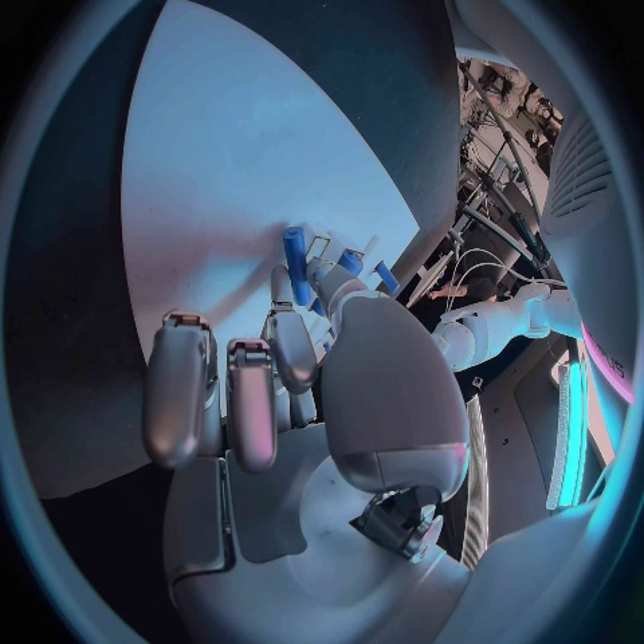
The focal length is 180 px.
What's the depth of pixel (456, 177) in this frame? Tell me briefly. 25.4 cm, roughly.
Camera-to-pixel (165, 260) range? Tell me briefly. 7.4 cm or so.
What's the camera's distance to pixel (175, 264)? Answer in a sentence. It's 8.0 cm away.
Estimate how far from the lens pixel (195, 183) is. Answer in a sentence. I'd say 6.3 cm.
